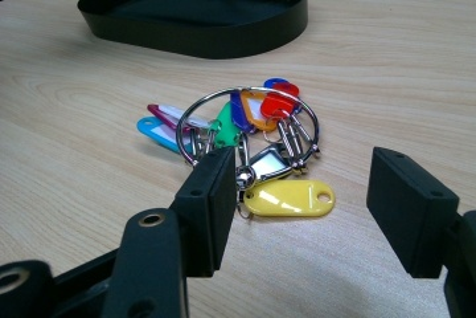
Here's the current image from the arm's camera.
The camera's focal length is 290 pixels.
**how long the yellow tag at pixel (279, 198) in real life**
47 mm.

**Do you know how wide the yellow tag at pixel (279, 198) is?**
19 mm.

